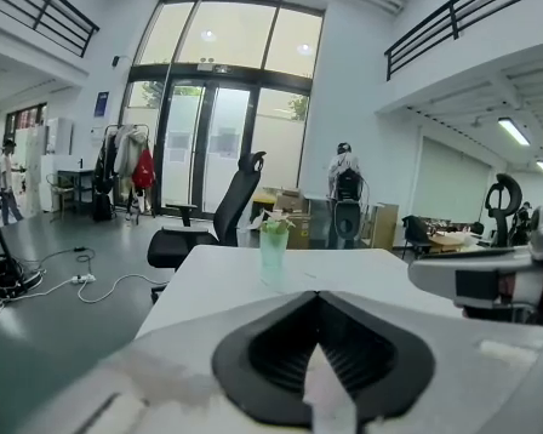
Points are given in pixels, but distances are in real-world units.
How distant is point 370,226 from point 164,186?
346.7 cm

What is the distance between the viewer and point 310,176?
2629 millimetres

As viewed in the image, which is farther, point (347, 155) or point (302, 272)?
point (347, 155)

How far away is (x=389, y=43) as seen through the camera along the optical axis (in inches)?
74.02

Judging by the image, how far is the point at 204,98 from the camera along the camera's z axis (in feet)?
8.419

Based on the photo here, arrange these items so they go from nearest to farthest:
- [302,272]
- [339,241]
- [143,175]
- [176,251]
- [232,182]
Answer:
[302,272] < [176,251] < [232,182] < [339,241] < [143,175]

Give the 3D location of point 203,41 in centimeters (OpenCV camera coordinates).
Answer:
(-129.1, -280.1, 224.8)

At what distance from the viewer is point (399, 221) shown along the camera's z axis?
9.168ft

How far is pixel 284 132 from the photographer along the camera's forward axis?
2.706 metres

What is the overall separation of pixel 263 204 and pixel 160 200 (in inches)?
71.51

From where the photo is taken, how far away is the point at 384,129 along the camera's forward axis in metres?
2.377

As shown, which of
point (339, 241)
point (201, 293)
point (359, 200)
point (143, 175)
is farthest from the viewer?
point (143, 175)

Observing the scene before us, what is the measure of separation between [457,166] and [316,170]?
10.626 feet

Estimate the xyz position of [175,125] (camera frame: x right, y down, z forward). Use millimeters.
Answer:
(-1619, -1429, 2696)

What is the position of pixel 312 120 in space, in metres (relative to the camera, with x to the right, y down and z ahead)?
(0.557, -1.414, 2.406)

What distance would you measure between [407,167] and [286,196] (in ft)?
7.284

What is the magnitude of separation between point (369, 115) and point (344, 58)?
101.2 cm

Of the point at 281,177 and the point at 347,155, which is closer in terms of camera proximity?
the point at 347,155

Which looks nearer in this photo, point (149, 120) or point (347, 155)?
point (347, 155)

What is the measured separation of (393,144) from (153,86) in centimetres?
418.4

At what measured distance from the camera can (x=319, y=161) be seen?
2.566 meters

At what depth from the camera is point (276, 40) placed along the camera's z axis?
7.260 feet

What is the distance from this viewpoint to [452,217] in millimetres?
2859
